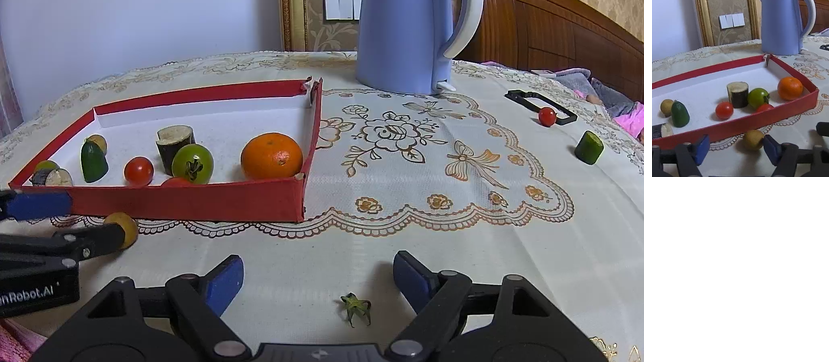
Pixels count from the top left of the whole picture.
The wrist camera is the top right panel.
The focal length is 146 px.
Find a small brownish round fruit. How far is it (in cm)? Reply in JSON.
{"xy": [753, 140], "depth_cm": 15.9}
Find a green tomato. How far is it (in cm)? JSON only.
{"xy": [758, 98], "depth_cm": 21.3}
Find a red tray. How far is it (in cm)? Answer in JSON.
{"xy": [721, 129], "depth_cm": 17.3}
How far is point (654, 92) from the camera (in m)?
0.299
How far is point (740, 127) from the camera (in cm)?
18.2
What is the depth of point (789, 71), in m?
0.279
